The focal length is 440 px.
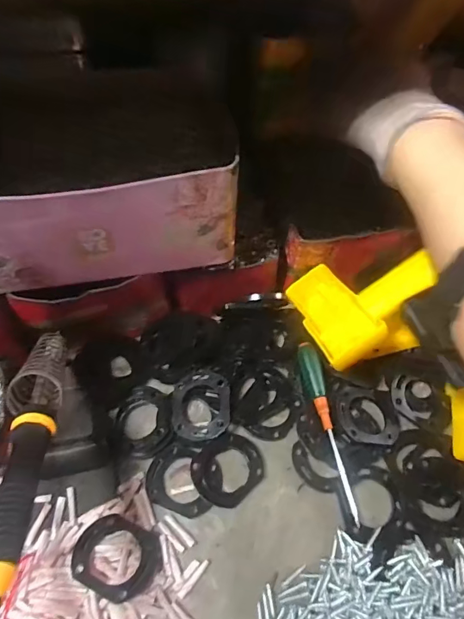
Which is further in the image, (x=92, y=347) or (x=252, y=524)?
(x=92, y=347)

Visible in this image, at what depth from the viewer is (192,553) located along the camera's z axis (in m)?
0.309

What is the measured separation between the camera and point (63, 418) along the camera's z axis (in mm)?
357

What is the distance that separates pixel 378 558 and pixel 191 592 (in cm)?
13.8

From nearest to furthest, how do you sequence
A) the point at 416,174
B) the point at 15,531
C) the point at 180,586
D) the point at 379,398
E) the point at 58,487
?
the point at 15,531 → the point at 416,174 → the point at 180,586 → the point at 58,487 → the point at 379,398

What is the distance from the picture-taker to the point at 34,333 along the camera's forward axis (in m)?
0.369

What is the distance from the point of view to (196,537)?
0.316m

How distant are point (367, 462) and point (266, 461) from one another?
8.4 cm

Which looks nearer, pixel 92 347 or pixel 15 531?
pixel 15 531

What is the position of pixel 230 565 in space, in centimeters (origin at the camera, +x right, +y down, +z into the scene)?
(-0.1, 18.8, 30.5)

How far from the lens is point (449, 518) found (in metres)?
0.320

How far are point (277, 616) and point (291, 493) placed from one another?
0.085 meters

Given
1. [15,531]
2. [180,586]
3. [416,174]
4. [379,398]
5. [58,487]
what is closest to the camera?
[15,531]

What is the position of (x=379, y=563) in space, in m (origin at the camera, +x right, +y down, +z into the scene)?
(0.108, 0.185, 0.301)

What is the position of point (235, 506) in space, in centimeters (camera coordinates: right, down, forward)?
(0.2, 15.5, 33.1)

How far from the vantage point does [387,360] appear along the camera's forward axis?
0.390 meters

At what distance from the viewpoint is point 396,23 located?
48.1cm

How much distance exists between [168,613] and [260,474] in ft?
0.383

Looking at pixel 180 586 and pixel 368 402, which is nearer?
pixel 180 586

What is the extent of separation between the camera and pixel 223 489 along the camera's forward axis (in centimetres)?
33.7

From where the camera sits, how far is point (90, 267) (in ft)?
1.084

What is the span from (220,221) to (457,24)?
14.68 inches

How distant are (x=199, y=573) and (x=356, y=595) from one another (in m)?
0.111
